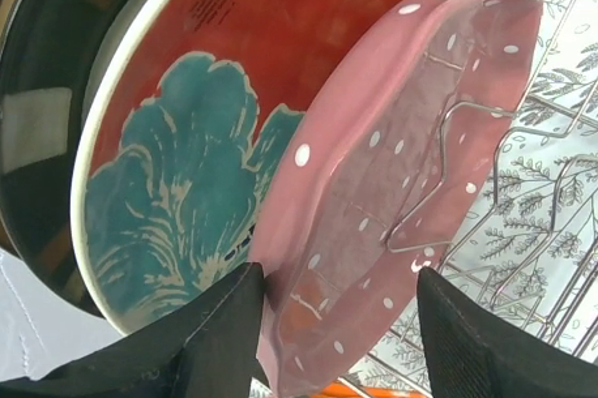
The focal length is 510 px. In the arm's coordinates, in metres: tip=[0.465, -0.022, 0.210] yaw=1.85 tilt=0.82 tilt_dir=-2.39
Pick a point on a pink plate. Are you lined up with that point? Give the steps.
Pink plate: at (362, 210)
Where the gripper would land if lowered straight down: (458, 205)
Gap right in the picture ≈ -0.018 m
Gap up in the picture ≈ 0.008 m
Picture right, in the arm's axes = (cos(yaw), sin(yaw)) = (cos(1.85), sin(1.85)) = (-0.276, 0.961)
Picture up, in the arm's axes = (-sin(yaw), cos(yaw)) = (-0.961, -0.276)
Move = gap right * picture right + gap up * picture up = -0.018 * (-0.276, 0.961) + 0.008 * (-0.961, -0.276) = (-0.003, -0.020) m
New position = tip + move = (0.465, -0.022) + (-0.003, -0.020) = (0.462, -0.042) m
Distance to move = sqrt((-0.003)^2 + (-0.020)^2) = 0.02022 m
Lined up (within 0.02 m)? 0.02022 >= 0.02, so no
